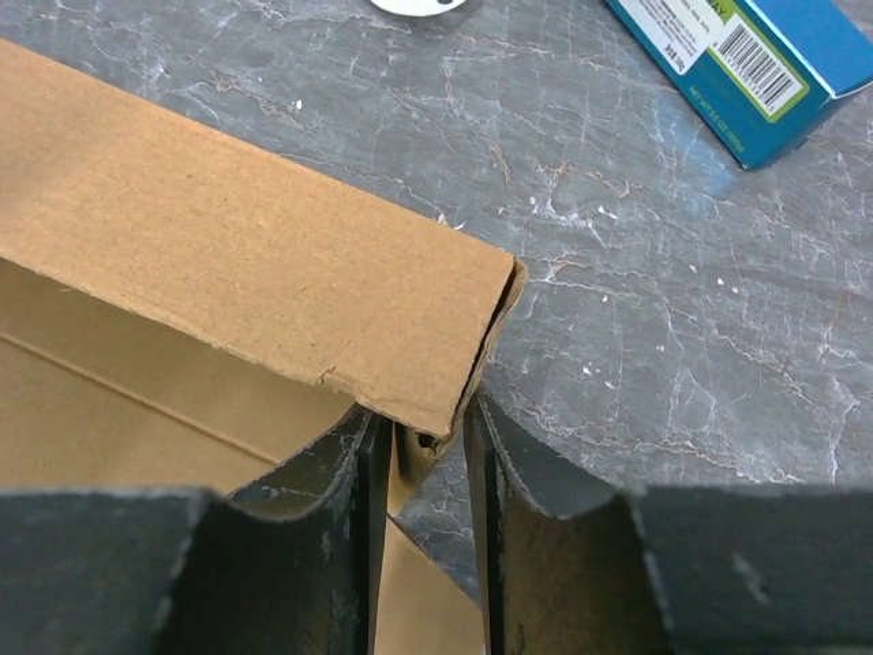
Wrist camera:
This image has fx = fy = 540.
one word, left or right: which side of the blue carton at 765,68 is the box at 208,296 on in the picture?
left
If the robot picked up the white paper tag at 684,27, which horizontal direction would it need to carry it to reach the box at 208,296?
left
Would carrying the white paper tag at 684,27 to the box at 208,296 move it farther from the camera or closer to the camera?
closer
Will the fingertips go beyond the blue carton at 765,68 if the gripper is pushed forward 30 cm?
yep
